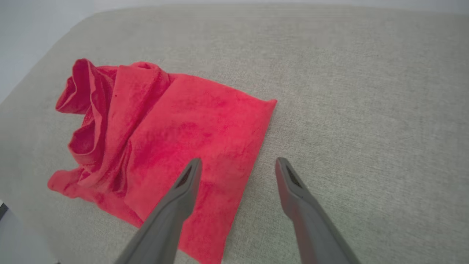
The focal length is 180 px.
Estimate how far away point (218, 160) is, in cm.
14.8
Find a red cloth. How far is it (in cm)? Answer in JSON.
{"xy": [165, 118], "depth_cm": 15.5}
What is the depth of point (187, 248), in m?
0.136
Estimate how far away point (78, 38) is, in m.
0.428
